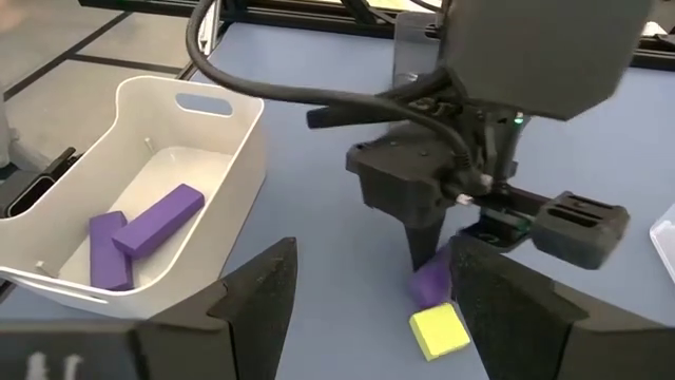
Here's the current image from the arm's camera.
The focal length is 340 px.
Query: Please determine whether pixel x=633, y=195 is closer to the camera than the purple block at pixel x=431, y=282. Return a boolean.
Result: False
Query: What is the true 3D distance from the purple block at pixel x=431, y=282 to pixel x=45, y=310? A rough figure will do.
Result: Around 29 cm
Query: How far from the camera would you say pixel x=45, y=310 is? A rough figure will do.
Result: Around 26 cm
